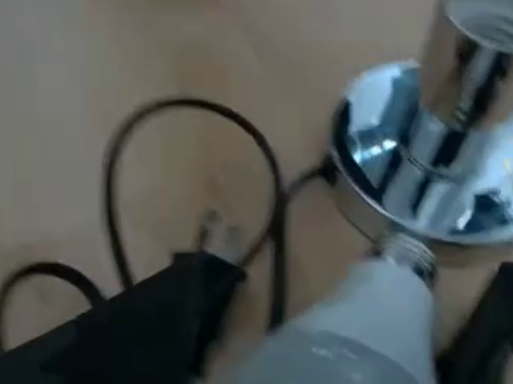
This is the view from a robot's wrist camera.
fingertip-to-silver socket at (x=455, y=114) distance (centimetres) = 8.7
